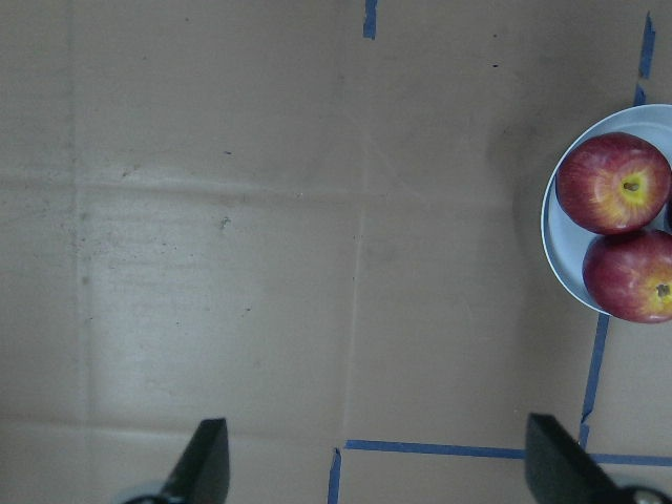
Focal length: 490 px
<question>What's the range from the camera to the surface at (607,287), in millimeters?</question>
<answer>around 395 millimeters</answer>
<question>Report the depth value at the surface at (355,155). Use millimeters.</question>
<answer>around 430 millimeters</answer>
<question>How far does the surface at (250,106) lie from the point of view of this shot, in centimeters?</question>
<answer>around 42 centimeters</answer>
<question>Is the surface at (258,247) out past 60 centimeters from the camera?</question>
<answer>nope</answer>
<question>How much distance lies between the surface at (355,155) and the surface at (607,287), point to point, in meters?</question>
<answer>around 0.24 meters</answer>
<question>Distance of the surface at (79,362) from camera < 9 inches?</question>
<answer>nope</answer>
